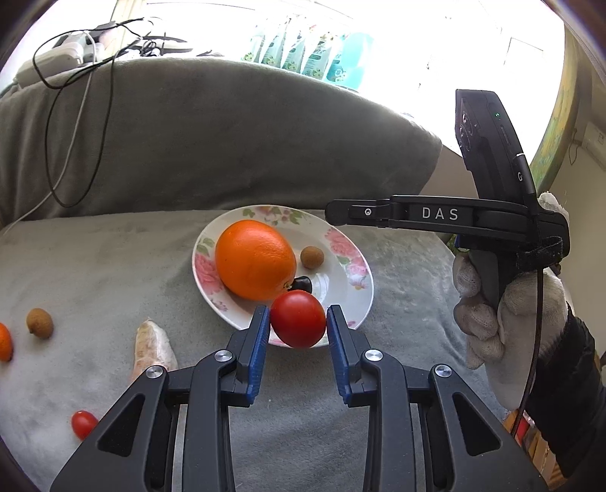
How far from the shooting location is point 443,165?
1.501 feet

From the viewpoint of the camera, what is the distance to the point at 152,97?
0.18 m

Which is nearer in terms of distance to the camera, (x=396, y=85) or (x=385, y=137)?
(x=385, y=137)

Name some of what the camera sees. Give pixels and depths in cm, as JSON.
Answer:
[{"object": "shared floral plate", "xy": [356, 299], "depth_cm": 22.1}]

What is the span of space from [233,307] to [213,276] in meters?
0.04

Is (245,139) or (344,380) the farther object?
(245,139)

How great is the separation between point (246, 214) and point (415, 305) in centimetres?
23.9

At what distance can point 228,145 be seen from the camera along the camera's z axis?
0.26 metres

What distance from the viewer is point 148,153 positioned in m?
0.22

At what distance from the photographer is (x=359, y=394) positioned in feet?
0.22

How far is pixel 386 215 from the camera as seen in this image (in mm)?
132

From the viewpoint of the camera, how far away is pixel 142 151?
0.708ft

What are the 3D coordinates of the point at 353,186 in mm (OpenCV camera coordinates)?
(95, -114, 387)

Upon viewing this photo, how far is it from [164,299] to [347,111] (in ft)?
1.07

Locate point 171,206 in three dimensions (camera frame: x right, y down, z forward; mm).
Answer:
(-179, -64, 289)

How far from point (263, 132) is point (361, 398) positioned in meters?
0.29

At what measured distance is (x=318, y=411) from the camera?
0.491ft

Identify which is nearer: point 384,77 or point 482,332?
point 482,332
